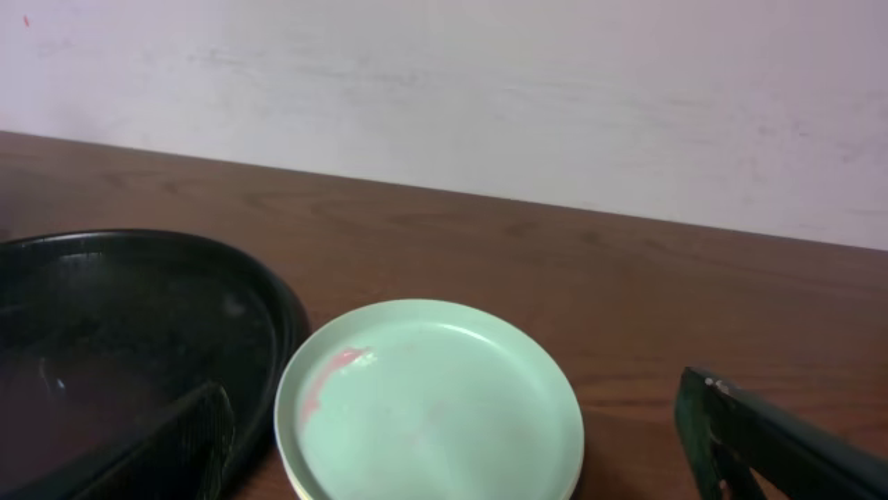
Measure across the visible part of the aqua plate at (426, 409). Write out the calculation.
Physical span ~ 18.8 cm
Edge pixels: (276, 400), (576, 400)
Apparent span = 576 - 276 = 300 px
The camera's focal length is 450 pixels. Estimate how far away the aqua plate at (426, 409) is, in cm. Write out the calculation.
Distance from the camera = focal length * physical span / apparent span = 450 * 18.8 / 300 = 28.2 cm
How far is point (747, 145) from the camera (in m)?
0.538
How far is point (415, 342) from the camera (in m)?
0.341
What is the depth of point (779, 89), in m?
0.505
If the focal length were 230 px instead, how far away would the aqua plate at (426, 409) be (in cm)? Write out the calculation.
Distance from the camera = focal length * physical span / apparent span = 230 * 18.8 / 300 = 14.4 cm
